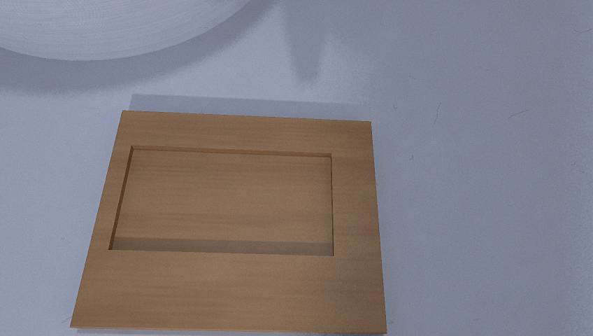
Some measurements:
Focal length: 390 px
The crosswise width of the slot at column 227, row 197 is 5.2 centimeters.
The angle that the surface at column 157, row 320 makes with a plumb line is 90°.
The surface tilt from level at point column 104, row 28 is 82°.
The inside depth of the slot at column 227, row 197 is 0.4 centimeters.
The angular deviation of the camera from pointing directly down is 25°.
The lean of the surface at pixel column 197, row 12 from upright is 8°.
